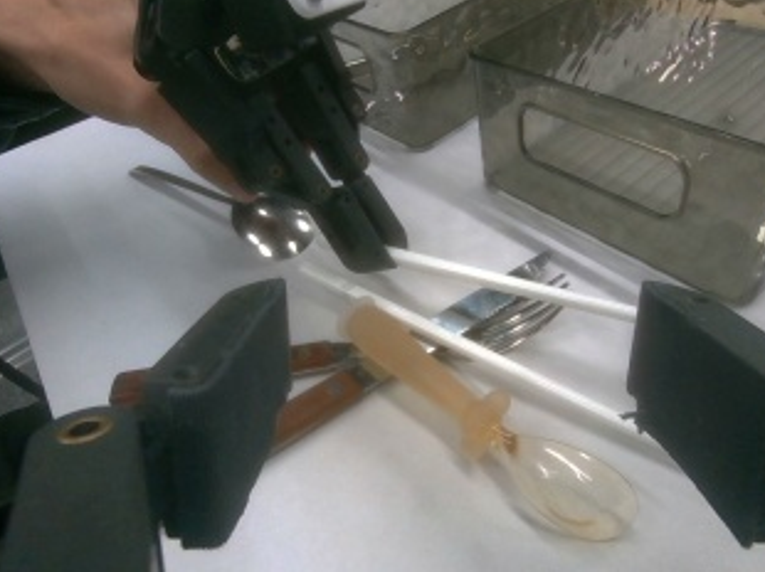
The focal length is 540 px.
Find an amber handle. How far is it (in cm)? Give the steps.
Position in the image: (319, 405)
Edges: (301, 392), (322, 426)
Apparent size = sqrt((322 - 301)**2 + (426 - 392)**2) = 40 px
True size ~ 1.5 cm
Distance = focal length * true size / apparent size = 540 * 1.5 / 40 = 20.2 cm
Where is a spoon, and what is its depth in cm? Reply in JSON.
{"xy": [573, 489], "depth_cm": 17.8}
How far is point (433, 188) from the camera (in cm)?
31.4
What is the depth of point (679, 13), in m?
0.365
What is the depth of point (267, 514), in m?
0.192
